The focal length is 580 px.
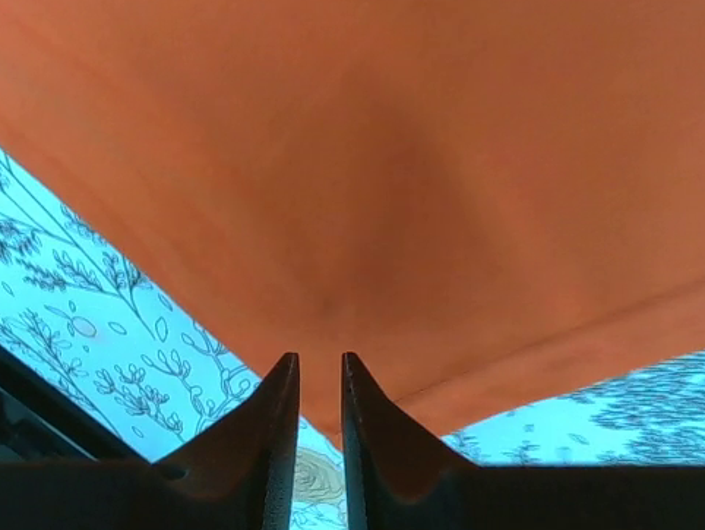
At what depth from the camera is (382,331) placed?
0.160m

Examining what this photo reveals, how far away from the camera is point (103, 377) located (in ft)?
0.677

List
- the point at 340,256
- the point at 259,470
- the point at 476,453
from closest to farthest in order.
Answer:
the point at 259,470, the point at 340,256, the point at 476,453

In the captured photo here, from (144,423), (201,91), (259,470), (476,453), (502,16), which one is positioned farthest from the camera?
(144,423)

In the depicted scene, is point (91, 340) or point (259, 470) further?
point (91, 340)

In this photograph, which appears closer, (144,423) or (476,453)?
(476,453)

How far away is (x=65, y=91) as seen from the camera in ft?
0.439

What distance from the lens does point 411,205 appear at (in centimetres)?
13.3

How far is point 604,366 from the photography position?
0.150 metres

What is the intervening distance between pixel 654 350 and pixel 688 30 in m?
0.076

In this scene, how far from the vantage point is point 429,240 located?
5.43 inches

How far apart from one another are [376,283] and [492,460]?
7.9 centimetres

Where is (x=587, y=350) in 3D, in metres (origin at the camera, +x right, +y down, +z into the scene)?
(0.060, 0.022, 0.148)

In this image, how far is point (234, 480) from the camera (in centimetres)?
6.8

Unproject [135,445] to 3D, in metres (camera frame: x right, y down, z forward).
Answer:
(-0.091, 0.076, 0.232)

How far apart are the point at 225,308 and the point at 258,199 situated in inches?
1.64

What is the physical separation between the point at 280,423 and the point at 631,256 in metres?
0.086

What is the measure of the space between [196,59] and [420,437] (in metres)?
0.089

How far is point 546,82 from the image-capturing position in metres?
0.110

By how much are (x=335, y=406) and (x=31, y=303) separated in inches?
4.26

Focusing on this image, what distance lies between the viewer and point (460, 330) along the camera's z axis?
0.153 meters

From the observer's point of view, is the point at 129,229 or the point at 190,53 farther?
the point at 129,229

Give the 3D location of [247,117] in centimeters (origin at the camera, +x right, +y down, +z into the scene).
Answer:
(-2.3, -3.3, 12.8)
